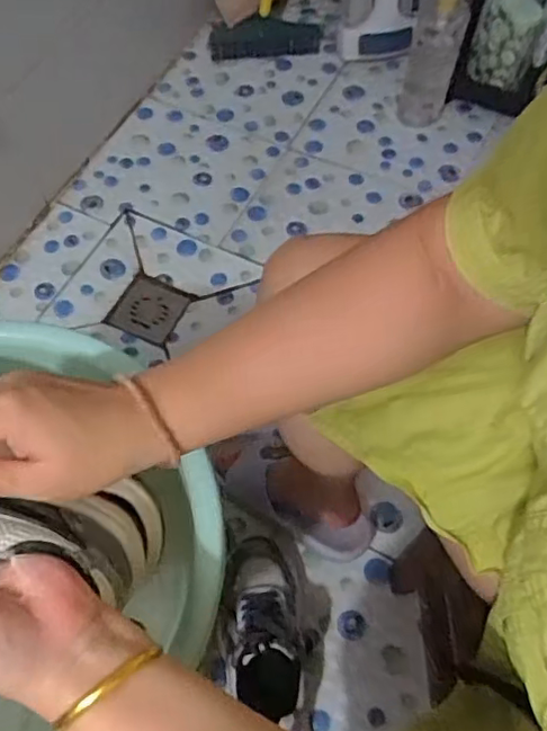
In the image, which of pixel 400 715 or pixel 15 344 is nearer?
pixel 15 344

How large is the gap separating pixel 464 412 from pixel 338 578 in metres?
0.437

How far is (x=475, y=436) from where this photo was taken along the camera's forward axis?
1.421 ft

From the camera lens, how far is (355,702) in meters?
0.713

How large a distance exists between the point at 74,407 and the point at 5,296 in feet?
2.532

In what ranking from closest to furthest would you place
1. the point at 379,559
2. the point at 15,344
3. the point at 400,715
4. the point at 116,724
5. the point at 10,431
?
the point at 116,724 → the point at 10,431 → the point at 15,344 → the point at 400,715 → the point at 379,559

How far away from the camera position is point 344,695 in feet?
2.427

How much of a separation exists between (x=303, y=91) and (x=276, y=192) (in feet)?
0.795

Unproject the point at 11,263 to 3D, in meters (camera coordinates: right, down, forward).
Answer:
(-0.421, -0.163, 1.014)

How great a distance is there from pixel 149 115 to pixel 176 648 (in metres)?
1.021

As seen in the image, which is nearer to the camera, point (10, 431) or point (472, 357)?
point (10, 431)

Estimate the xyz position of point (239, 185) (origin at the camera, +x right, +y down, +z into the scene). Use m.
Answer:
(-0.064, -0.299, 1.125)

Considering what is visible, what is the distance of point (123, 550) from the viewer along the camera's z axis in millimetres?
355

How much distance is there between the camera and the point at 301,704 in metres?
0.638

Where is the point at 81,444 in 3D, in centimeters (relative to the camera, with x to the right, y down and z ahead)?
(-9.4, 3.9, 30.7)

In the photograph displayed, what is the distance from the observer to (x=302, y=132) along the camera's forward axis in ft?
3.906

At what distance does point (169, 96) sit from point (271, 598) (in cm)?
90.1

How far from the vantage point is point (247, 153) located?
1159 millimetres

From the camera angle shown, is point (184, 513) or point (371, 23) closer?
point (184, 513)

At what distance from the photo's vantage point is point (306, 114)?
1.209 m

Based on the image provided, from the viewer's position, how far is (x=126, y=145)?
114.8cm

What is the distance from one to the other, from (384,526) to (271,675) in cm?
23.7

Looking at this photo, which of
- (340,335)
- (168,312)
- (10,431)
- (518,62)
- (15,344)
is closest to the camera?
(10,431)
